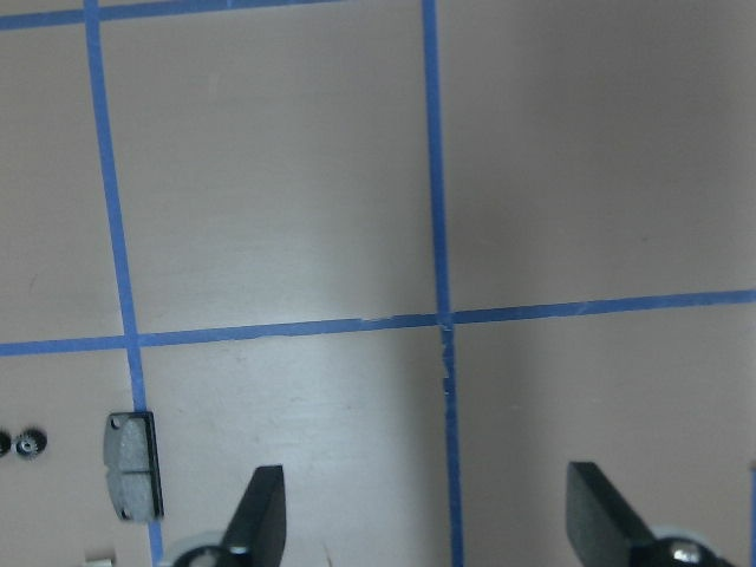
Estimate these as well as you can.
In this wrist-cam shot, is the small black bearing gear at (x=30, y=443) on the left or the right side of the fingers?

Hmm, left.

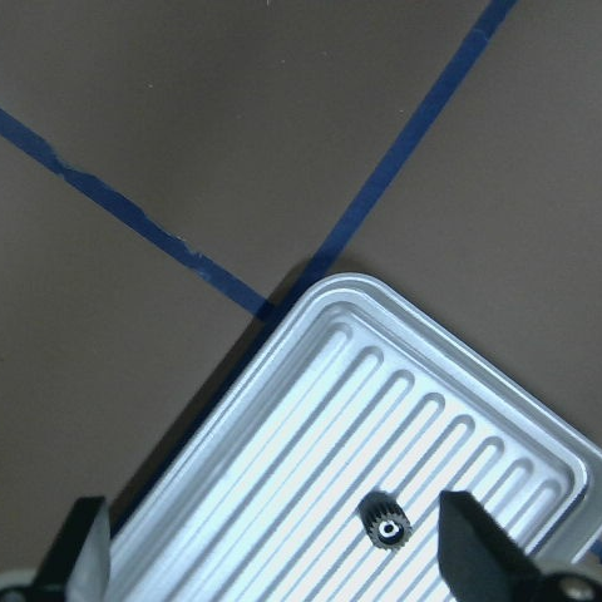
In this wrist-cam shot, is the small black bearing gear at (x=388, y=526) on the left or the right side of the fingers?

Hmm, right.

